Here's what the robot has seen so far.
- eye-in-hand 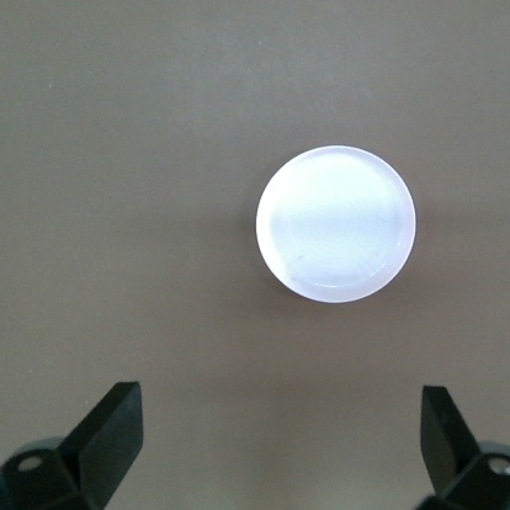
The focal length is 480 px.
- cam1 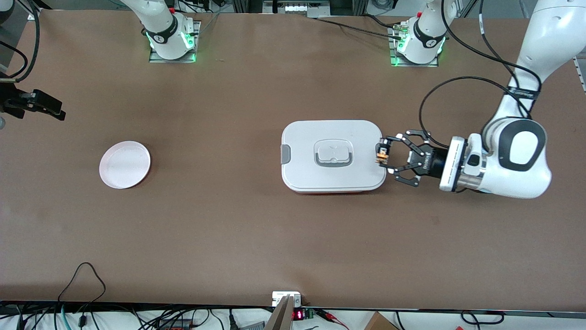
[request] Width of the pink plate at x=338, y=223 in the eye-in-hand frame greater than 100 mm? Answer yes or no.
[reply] yes
